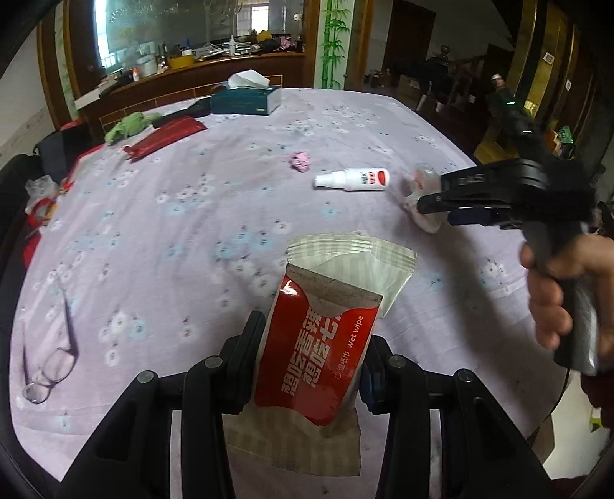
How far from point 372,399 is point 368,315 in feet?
0.10

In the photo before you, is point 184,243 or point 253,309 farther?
point 184,243

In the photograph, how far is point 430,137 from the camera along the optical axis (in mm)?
449

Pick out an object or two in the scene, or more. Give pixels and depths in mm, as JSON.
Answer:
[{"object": "lilac floral tablecloth", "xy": [191, 214], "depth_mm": 259}, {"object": "red wet wipe packet", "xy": [320, 345], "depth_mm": 87}]

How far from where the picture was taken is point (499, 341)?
0.18 meters

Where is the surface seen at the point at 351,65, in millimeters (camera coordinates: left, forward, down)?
(-235, 905, -972)

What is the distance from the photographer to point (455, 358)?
171 millimetres

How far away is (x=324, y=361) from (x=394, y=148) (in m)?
0.42

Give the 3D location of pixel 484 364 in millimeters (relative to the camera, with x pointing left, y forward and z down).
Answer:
(-177, 164, 108)

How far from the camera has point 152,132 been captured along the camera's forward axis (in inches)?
14.83

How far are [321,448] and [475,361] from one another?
18.6cm

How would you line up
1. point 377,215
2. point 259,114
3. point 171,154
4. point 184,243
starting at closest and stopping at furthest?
point 184,243, point 377,215, point 171,154, point 259,114

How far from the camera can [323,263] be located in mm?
100

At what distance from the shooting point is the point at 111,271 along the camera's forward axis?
20.6 centimetres

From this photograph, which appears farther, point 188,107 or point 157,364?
point 188,107

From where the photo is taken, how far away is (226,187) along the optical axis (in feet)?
0.96

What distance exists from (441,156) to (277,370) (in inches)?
19.35

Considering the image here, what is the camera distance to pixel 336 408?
0.255 ft
